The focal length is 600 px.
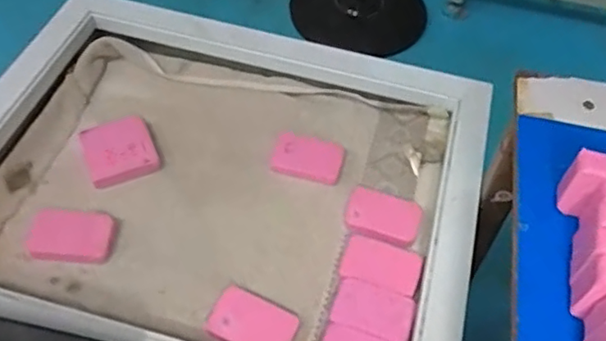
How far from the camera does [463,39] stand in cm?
171.7

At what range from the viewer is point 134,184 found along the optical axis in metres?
0.622

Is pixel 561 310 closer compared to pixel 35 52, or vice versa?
pixel 561 310

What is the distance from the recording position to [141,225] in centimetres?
59.5

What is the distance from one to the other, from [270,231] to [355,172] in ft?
0.375

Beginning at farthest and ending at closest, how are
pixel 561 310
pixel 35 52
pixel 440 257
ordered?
pixel 35 52 → pixel 440 257 → pixel 561 310

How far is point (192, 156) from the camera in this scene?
0.645 m

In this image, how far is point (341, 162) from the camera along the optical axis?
63.3cm

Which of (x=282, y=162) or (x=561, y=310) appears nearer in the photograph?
(x=561, y=310)

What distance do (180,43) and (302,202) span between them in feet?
0.833

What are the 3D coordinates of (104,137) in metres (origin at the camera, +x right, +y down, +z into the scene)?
(-0.208, -0.036, 0.638)

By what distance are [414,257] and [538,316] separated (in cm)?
21.7

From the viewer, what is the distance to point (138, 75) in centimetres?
70.5

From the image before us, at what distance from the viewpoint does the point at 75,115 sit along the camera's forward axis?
0.671m

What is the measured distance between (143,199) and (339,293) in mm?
222

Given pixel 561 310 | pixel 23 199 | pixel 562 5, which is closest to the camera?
pixel 561 310

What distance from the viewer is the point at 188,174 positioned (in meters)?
0.633

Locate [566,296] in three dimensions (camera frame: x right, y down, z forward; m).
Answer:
(0.158, 0.075, 0.353)

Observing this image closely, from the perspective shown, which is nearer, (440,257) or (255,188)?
(440,257)

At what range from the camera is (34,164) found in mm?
629

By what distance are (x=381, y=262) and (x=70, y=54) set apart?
422 mm

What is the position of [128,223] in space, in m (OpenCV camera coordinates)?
(-0.171, 0.052, 0.598)

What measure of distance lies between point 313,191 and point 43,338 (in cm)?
29.3
